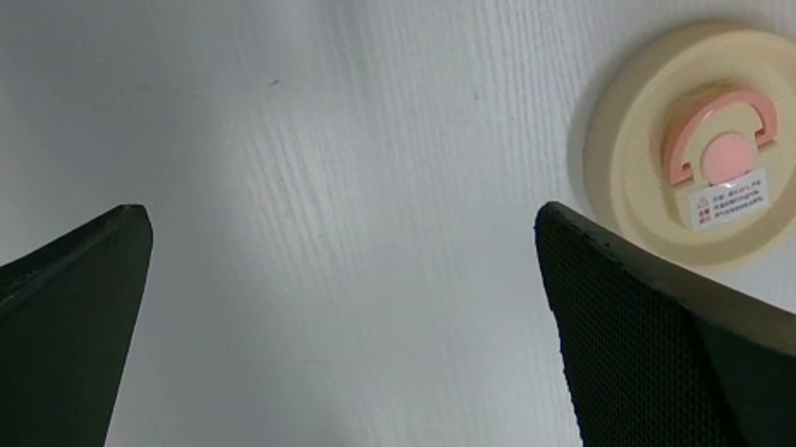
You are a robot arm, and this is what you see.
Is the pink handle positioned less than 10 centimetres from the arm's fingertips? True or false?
false
